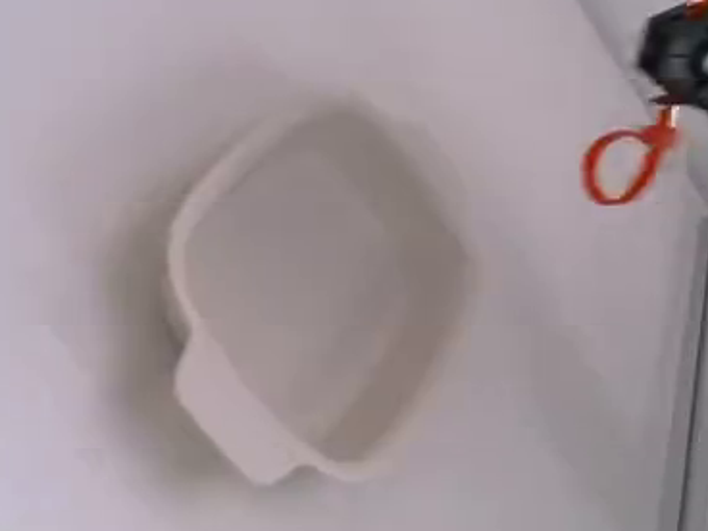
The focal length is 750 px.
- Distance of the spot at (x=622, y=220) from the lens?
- 28.1 inches.
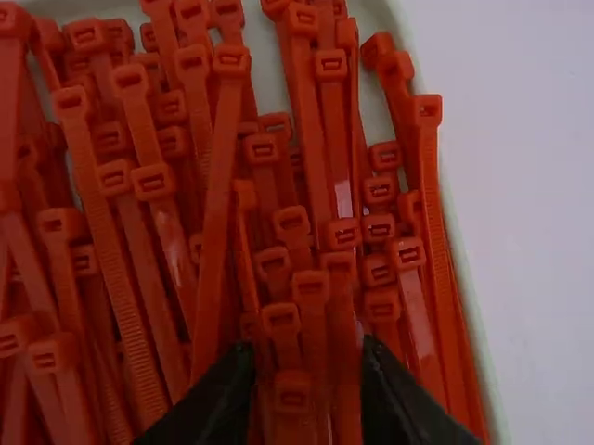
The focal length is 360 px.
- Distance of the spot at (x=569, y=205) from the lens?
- 4.6 inches.
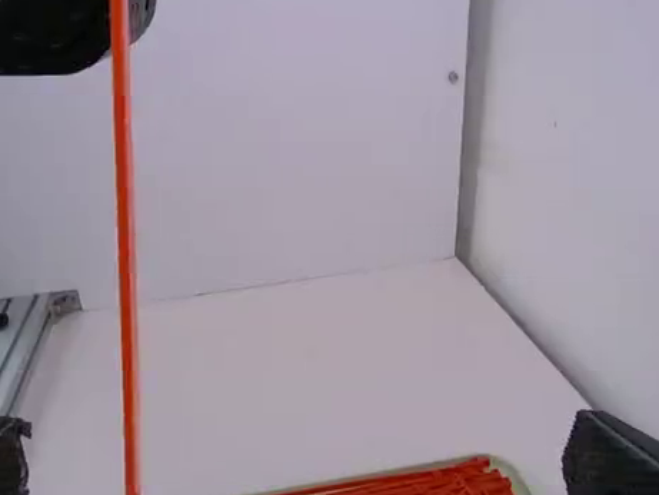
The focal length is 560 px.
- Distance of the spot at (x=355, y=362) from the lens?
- 28.7 inches.
